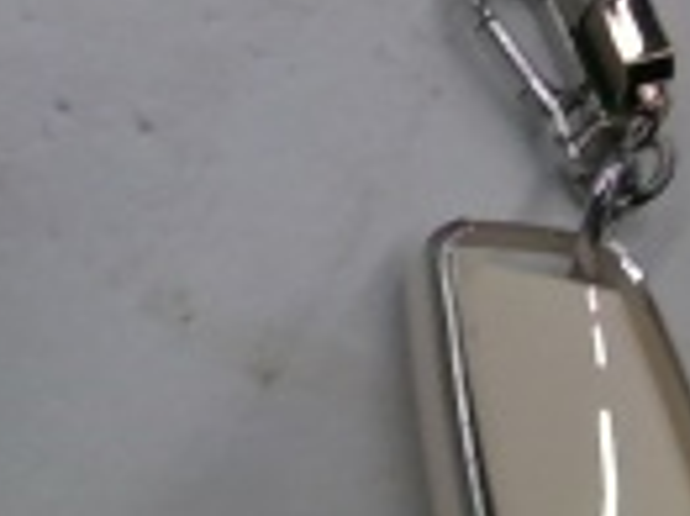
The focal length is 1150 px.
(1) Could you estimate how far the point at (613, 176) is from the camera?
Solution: 20.4 centimeters
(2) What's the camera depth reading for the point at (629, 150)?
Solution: 20.5 centimeters
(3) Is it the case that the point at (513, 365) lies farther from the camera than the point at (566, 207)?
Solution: no
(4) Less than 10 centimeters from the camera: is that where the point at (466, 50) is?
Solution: no
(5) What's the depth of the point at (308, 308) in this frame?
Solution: 18.6 centimeters
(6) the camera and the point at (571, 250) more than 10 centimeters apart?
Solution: yes
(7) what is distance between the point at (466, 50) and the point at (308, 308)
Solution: 6.0 centimeters
